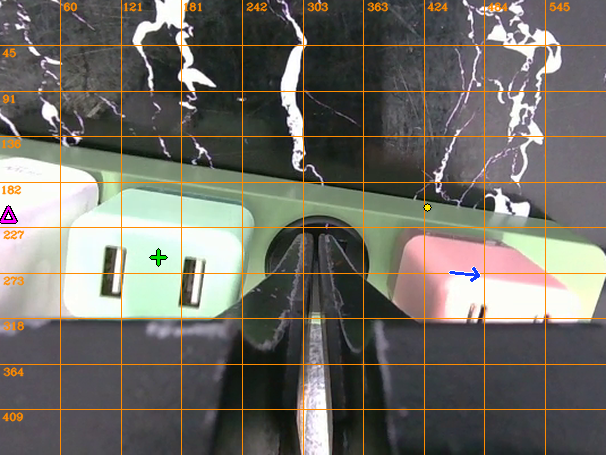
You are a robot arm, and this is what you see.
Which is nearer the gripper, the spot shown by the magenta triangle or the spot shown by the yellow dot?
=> the spot shown by the yellow dot
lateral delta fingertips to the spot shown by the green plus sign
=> 0.04m to the left
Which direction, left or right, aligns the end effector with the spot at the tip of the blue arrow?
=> right
